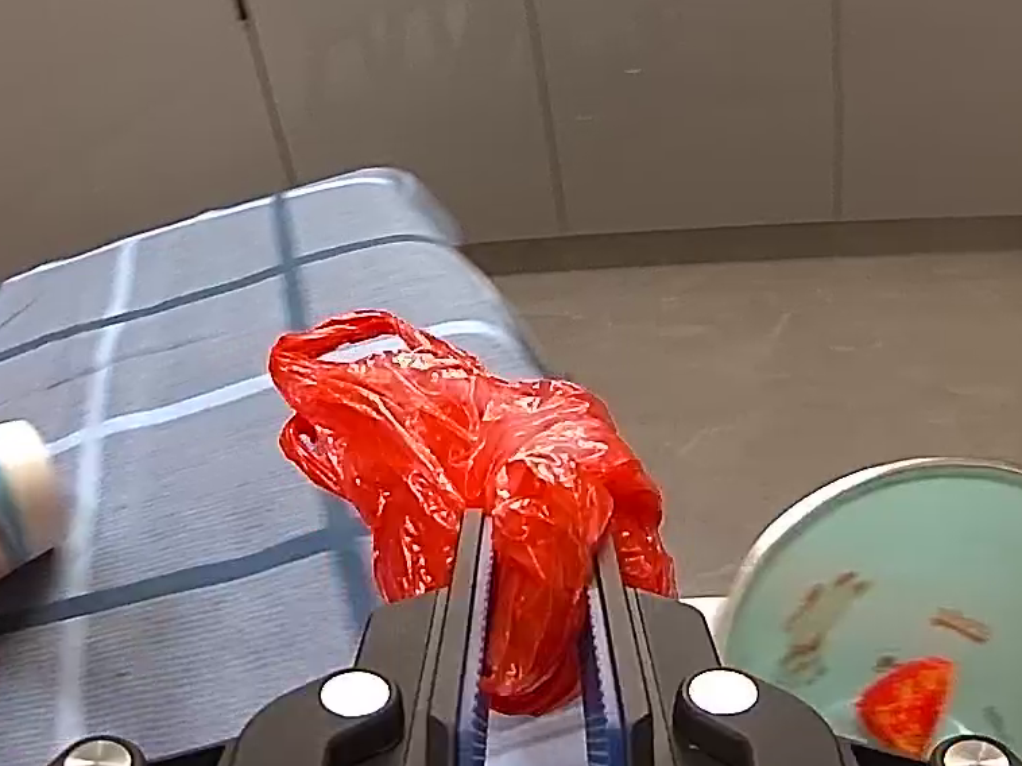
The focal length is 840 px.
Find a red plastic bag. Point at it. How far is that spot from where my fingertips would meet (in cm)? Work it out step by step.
Where the fingertips would meet: at (531, 561), depth ≈ 12.9 cm
Red plastic bag: at (413, 433), depth ≈ 14.0 cm
Forward = object depth − fingertip depth = 14.0 − 12.9 = 1.1 cm
Right of the fingertips ≈ -2.0 cm
Down from the fingertips ≈ -1.9 cm
Distance = √(forward² + right² + down²) = √(1.1² + (-2.0)² + (-1.9)²) = 3.0 cm
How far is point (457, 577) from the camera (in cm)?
9.5
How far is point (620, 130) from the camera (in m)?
1.195
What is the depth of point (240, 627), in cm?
24.5
